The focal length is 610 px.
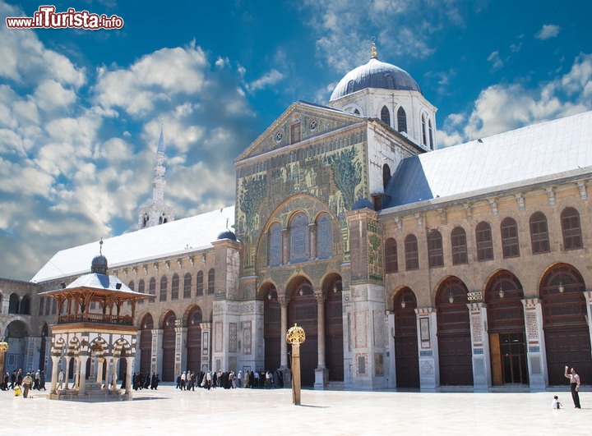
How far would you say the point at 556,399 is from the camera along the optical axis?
640 inches

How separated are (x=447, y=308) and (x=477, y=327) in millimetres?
1920

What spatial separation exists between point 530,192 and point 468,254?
155 inches

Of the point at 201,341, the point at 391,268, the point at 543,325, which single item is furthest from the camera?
the point at 201,341

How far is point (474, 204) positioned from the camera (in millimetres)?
28125

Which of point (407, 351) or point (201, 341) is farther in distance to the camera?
point (201, 341)

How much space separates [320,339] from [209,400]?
9263mm

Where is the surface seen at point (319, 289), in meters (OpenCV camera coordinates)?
(1.25, 3.82, 32.41)

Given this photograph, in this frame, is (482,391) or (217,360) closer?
(482,391)

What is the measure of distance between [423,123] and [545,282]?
1993 cm

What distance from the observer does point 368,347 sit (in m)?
28.8

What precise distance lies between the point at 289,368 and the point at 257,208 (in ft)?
31.6

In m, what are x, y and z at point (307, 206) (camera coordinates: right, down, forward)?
(0.62, -0.65, 34.09)

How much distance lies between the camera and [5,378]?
36281 millimetres

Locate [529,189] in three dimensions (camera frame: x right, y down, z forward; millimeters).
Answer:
(10127, -1246, 26297)

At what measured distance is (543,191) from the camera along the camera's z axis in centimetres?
2611

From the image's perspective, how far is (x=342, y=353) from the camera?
31.7 metres

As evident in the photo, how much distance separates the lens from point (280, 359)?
112 feet

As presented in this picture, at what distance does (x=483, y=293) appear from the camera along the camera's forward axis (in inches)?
1073

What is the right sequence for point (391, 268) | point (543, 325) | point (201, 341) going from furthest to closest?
point (201, 341) > point (391, 268) > point (543, 325)

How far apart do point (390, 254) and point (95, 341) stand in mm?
14582

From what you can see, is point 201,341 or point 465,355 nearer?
point 465,355

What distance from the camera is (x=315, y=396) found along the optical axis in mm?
25328
